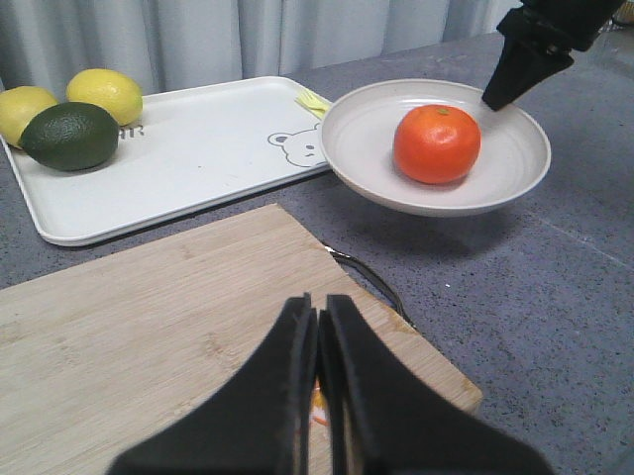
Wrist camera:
Can you tell how far the spot at pixel (358, 67) is from the camera?
Answer:
832 millimeters
Estimate the camera's range to the spot at pixel (435, 292).
Answer:
378 millimeters
Next, the distance between the spot at pixel (305, 192) and the spot at pixel (435, 292).
Answer:
173 millimeters
What depth would a depth sensor at the camera report for the spot at pixel (231, 140)?
Answer:
570 millimeters
How much distance separates the camera from the spot at pixel (231, 450)?
Answer:
60 millimeters
